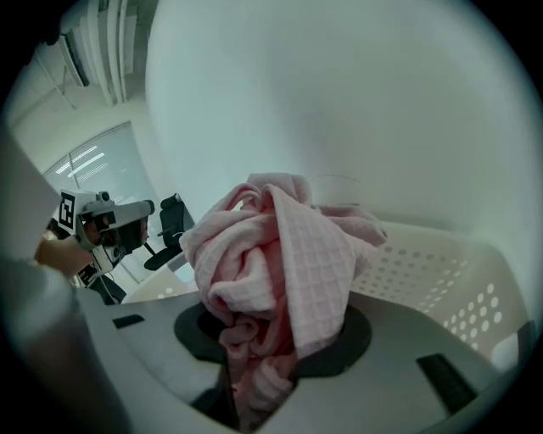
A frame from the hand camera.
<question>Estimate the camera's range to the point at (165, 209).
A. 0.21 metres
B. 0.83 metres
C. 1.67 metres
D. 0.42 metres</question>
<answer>C</answer>
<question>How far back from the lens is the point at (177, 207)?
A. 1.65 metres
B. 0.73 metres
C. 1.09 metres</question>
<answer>A</answer>
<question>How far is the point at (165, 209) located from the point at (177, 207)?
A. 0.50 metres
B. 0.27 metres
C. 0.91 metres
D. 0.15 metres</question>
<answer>B</answer>
